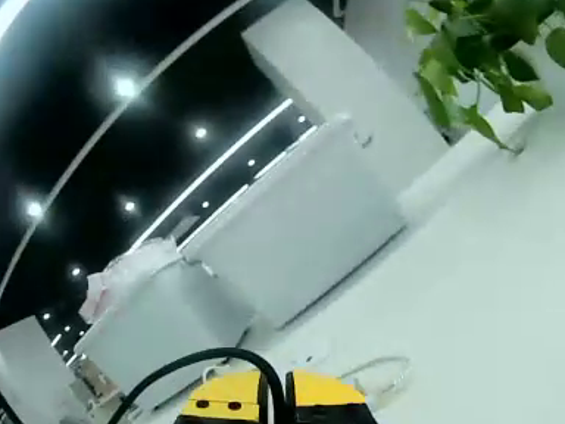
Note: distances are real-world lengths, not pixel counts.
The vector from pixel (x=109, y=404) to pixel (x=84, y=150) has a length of 2.8m.
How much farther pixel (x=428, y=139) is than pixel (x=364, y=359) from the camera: 2.3m.
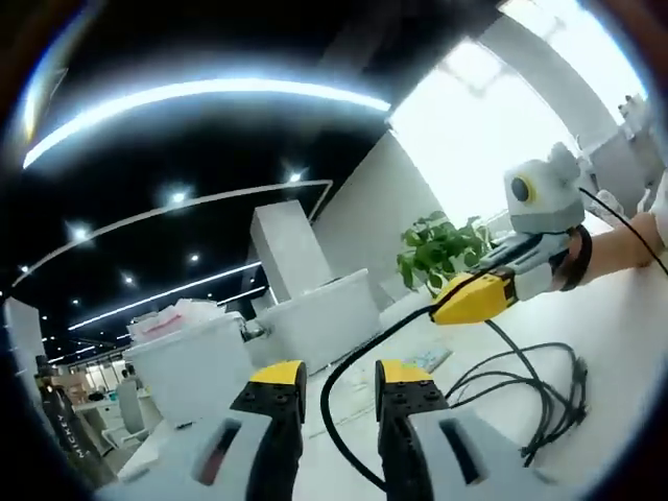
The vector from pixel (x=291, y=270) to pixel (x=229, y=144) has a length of 1.8m.
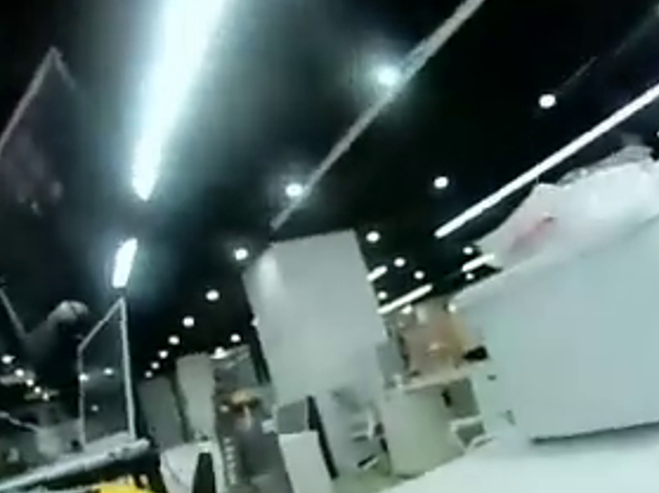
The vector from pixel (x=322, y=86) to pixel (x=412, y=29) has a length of 0.8m.
